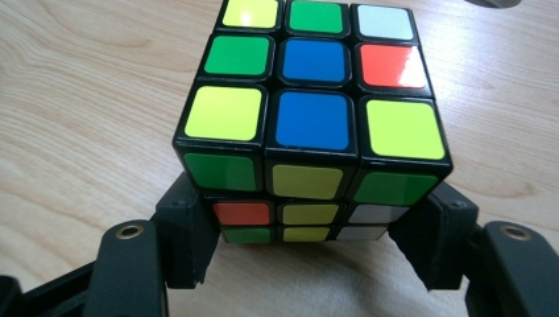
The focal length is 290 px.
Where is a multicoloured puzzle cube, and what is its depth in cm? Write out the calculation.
Pixel: (309, 141)
Opposite edges: (179, 121), (441, 121)
Size in the image = 441 - 179 = 262 px
Actual size ≈ 5.1 cm
Depth = focal length * actual size / size in the image = 290 * 5.1 / 262 = 5.6 cm
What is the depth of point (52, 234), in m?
0.110
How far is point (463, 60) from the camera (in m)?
0.166
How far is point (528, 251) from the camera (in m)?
0.053
